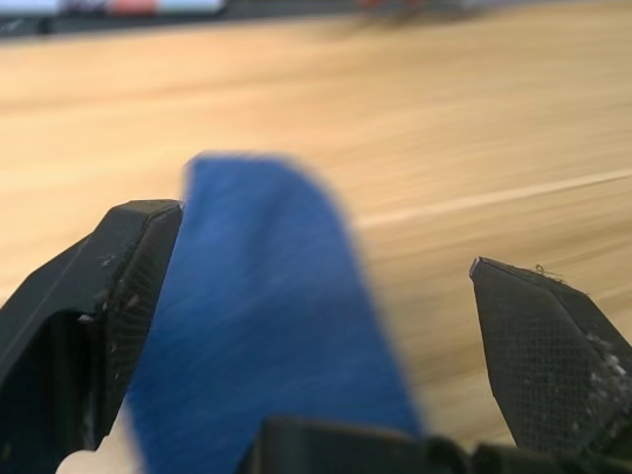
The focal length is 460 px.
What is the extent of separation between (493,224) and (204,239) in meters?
0.112

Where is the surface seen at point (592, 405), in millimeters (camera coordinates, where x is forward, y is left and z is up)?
(67, -40, -24)

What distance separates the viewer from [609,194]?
0.641ft

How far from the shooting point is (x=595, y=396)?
0.067 metres

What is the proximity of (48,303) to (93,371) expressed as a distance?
0.011 m

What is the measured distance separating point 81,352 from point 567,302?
77 mm

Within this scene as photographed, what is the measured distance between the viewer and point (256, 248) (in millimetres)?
161

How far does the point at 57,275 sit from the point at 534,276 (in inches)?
3.28

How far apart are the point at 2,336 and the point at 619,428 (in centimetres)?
8.2

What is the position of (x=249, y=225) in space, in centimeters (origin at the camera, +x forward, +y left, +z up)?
(16.4, 2.4, 0.4)

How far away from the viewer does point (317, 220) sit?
17.0 cm

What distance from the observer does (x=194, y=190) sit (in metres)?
0.172

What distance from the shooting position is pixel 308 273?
0.159 metres

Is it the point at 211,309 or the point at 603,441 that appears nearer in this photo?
the point at 603,441

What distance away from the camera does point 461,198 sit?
189mm

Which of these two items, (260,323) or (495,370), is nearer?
(495,370)

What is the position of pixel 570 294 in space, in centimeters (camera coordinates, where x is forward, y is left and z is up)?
(8.2, -4.4, -1.0)

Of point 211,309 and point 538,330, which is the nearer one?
point 538,330

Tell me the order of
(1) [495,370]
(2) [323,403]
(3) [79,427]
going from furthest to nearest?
(2) [323,403]
(1) [495,370]
(3) [79,427]

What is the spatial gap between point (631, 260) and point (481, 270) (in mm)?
116

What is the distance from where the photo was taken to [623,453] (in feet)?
0.210

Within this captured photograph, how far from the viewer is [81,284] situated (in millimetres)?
64

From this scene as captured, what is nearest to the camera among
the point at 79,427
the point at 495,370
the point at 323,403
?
the point at 79,427
